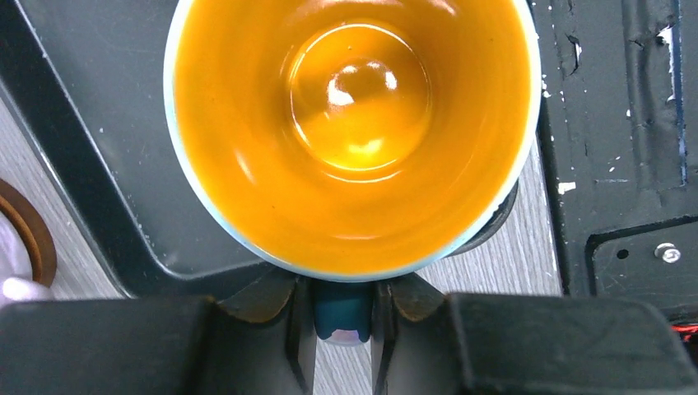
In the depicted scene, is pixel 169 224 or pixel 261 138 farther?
pixel 169 224

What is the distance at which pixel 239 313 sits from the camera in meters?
0.068

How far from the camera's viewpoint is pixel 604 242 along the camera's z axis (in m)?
0.199

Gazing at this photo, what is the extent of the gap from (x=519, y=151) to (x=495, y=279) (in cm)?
15.6

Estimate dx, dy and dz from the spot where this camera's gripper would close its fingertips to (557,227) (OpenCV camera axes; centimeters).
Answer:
(12.3, -0.2, 5.4)

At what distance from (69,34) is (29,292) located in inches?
5.98

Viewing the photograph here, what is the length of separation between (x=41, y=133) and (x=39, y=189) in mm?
57

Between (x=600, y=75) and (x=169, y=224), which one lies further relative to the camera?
(x=169, y=224)

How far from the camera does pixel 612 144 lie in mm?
185

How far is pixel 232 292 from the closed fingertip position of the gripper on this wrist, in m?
0.108

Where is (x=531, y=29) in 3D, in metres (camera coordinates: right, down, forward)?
(0.041, -0.038, 0.079)

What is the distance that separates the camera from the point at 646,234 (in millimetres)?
194

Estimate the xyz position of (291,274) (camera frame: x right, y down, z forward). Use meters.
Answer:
(-0.016, 0.020, 0.097)

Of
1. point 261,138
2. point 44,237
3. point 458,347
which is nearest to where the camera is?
point 458,347

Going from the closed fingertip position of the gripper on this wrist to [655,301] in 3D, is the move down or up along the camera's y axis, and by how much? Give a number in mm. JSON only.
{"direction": "down", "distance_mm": 41}

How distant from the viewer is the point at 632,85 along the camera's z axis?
0.576ft

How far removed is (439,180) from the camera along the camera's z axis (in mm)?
109

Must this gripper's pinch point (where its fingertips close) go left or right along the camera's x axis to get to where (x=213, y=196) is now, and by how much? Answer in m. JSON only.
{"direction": "left", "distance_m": 0.031}

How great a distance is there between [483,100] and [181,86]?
7.8cm

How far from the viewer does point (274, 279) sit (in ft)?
0.309

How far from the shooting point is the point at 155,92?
0.198m

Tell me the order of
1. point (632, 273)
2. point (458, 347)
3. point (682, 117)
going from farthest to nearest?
point (632, 273) > point (682, 117) > point (458, 347)

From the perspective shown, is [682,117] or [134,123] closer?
[682,117]

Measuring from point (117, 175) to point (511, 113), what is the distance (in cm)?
22.4

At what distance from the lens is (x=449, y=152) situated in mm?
112

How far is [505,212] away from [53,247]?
293 mm

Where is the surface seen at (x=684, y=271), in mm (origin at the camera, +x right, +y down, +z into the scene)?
(188, 40, 197)
